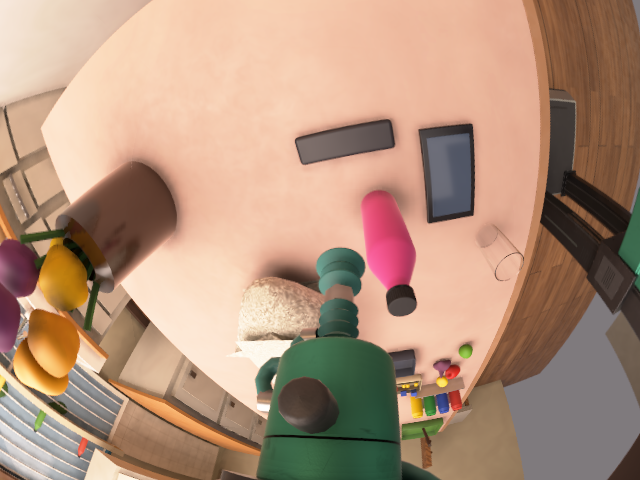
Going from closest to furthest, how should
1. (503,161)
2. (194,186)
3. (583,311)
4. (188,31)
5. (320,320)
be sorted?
(320,320) < (188,31) < (503,161) < (194,186) < (583,311)

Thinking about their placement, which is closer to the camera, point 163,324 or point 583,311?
point 163,324

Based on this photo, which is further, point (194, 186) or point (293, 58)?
point (194, 186)

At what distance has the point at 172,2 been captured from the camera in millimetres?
235

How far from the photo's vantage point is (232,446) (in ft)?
6.96

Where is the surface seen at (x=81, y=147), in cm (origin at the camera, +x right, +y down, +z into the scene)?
(-61.8, -24.0, 39.5)

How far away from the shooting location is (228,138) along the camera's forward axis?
15.34 inches

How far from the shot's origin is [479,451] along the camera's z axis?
1.81m

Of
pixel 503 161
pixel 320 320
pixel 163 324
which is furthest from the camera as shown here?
pixel 163 324

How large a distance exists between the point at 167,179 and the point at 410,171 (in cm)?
47.8

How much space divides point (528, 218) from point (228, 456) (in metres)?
4.36

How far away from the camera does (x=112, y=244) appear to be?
12.21 inches

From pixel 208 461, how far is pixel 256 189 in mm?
3911

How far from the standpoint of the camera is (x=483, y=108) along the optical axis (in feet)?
1.03

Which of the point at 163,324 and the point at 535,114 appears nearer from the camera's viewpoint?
the point at 535,114

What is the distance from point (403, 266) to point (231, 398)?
2494 millimetres

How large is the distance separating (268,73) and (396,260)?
337 mm

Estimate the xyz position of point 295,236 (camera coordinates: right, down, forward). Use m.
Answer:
(-0.049, -0.007, 0.493)

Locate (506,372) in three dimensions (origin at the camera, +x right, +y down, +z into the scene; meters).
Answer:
(2.567, 1.824, 2.376)

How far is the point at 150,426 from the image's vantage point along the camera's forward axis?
170.0cm

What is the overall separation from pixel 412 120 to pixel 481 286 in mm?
446

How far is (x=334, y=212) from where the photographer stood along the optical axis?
456 millimetres

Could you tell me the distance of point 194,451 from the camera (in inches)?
82.29
